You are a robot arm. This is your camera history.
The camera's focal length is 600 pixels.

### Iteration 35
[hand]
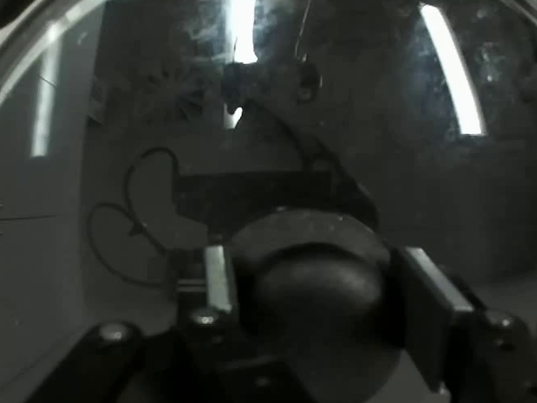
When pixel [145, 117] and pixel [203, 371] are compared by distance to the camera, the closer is pixel [203, 371].
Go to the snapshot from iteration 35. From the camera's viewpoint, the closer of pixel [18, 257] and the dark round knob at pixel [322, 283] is the dark round knob at pixel [322, 283].

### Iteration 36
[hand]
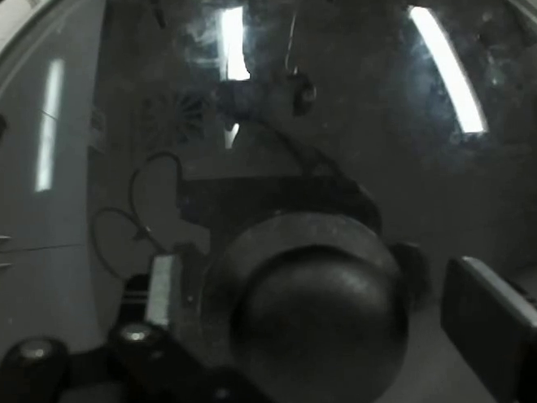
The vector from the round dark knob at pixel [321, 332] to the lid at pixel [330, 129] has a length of 70 mm.
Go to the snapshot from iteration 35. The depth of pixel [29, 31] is 185 mm.
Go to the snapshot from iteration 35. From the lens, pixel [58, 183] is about 191 mm away.
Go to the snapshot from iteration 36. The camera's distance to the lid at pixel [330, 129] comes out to 204 mm.
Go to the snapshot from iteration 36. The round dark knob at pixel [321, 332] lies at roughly 168 mm from the camera.
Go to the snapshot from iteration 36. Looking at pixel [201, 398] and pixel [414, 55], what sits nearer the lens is pixel [201, 398].
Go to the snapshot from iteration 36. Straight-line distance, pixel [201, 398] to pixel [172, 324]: 35 mm.
